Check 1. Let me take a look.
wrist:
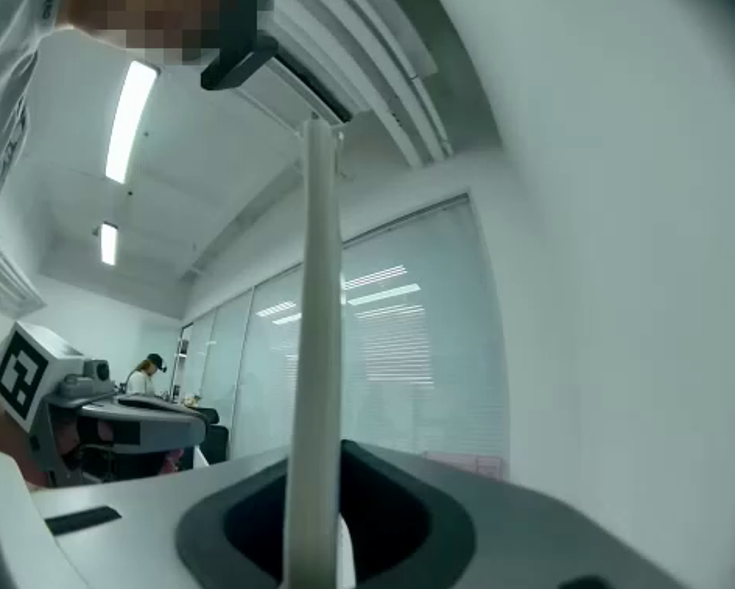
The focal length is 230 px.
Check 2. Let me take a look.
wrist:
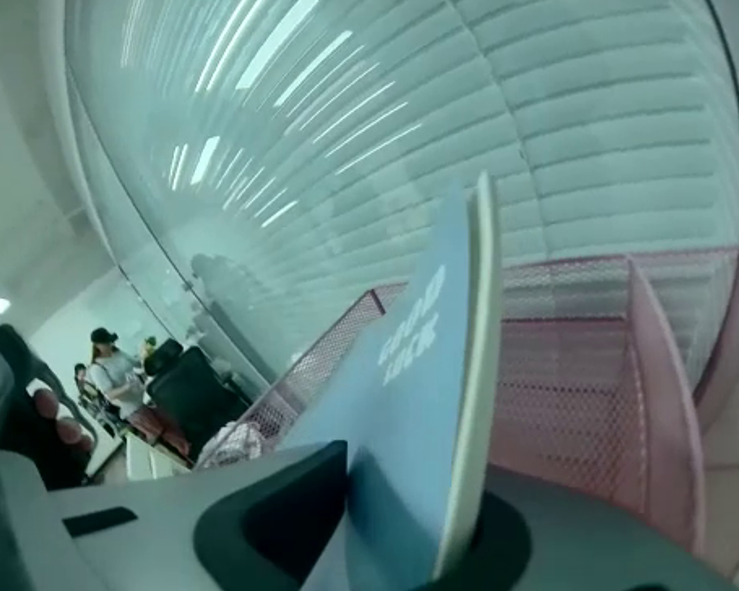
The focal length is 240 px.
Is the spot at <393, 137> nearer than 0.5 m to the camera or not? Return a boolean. True
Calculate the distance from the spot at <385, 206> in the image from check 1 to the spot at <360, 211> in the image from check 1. 0.19 m.
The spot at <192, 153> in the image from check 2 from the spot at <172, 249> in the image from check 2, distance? 0.40 m.
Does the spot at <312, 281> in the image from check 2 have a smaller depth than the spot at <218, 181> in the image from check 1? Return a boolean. True
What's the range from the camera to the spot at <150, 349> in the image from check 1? 2.99 m.
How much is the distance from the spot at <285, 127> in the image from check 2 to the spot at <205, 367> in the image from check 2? 1.68 m.
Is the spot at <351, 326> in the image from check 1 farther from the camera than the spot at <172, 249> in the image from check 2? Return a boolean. True
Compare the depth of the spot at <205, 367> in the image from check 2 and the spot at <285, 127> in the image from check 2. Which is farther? The spot at <205, 367> in the image from check 2.
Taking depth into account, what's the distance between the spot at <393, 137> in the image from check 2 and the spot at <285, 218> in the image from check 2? 0.20 m.
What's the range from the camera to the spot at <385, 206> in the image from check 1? 1.46 m.
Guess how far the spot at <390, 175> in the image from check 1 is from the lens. 1.54 m.
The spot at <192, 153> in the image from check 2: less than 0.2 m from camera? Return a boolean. False
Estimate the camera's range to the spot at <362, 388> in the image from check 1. 1.15 m.
